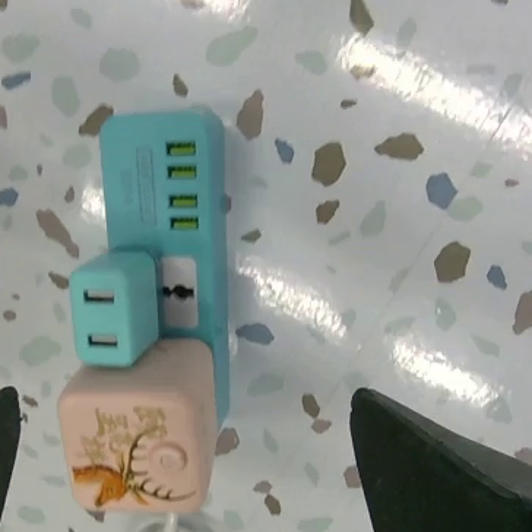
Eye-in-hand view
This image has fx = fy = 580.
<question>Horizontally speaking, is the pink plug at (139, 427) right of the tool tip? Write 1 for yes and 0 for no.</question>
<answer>0</answer>
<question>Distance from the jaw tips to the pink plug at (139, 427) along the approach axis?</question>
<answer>3.1 centimeters.</answer>
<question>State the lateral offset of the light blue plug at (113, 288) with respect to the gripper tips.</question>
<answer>Left: 2.7 centimeters.</answer>
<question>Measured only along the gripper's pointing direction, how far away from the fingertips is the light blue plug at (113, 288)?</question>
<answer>7.2 centimeters.</answer>
